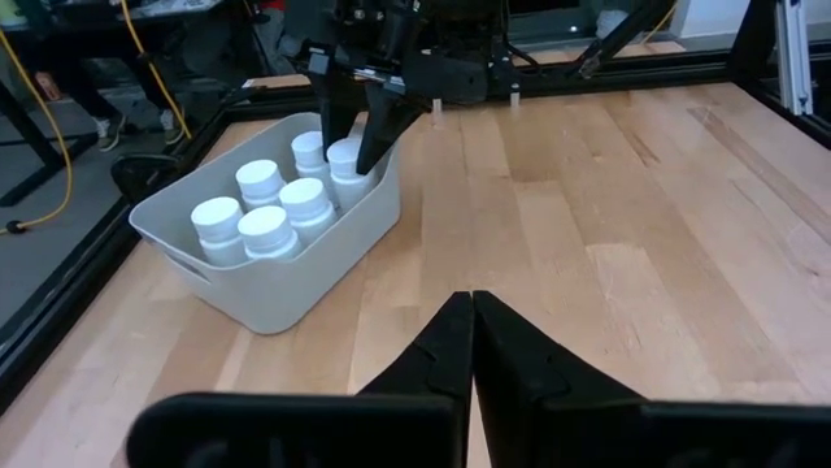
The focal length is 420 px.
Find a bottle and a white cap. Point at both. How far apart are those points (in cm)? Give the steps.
Bottle: at (269, 235), depth ~ 29.9 cm
White cap: at (217, 213), depth ~ 31.8 cm
Offset in the image plane ~ 4.9 cm
Depth offset = 31.8 - 29.9 = 1.9 cm
Total distance = sqrt(offset in the image plane**2 + depth offset**2) = sqrt(4.9**2 + 1.9**2) = 5.3 cm
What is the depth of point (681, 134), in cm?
47.6
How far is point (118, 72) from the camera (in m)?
2.481
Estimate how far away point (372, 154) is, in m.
0.336
